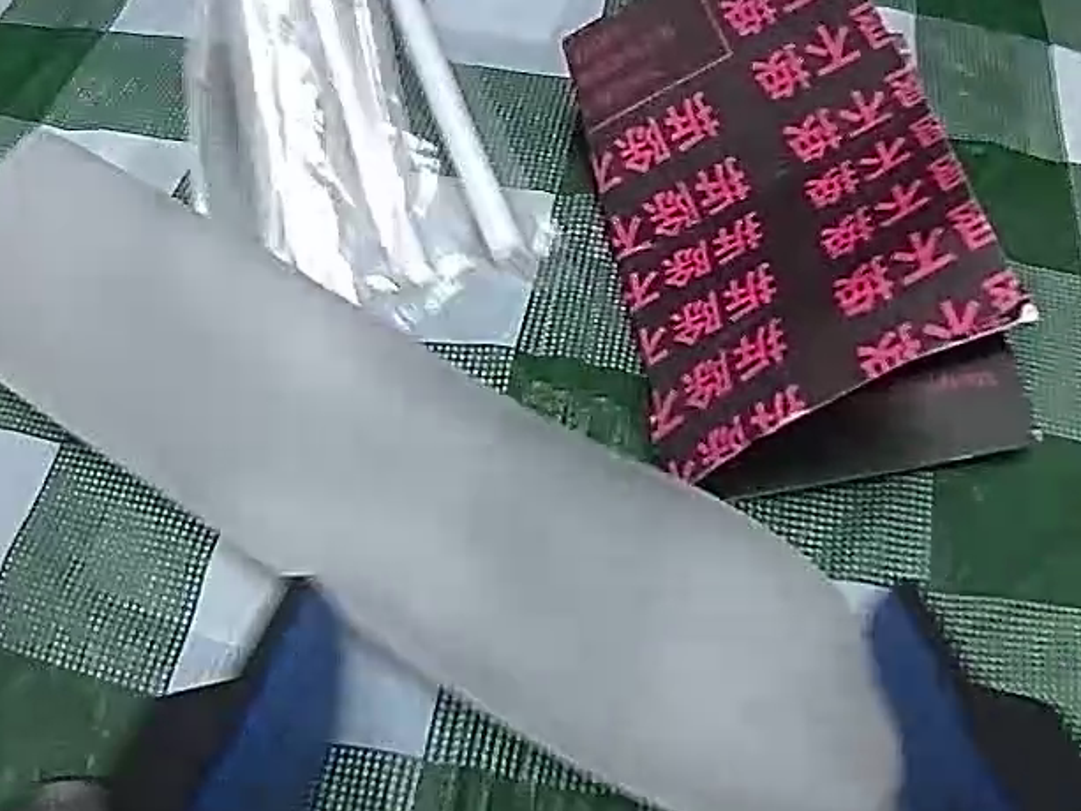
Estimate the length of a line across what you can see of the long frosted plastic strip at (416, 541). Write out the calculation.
Real span ≈ 3.5 cm
Endpoints: (359, 644), (500, 393)
Apparent span = sqrt((500 - 359)^2 + (644 - 393)^2) = 288 px
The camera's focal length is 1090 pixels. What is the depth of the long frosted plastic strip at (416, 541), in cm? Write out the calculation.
Depth = focal length * real span / apparent span = 1090 * 3.5 / 288 = 13.2 cm
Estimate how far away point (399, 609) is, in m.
0.12
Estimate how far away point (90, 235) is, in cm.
14.6
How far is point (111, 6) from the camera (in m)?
0.19
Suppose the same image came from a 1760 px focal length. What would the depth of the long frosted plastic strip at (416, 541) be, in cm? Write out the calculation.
Depth = focal length * real span / apparent span = 1760 * 3.5 / 288 = 21.4 cm
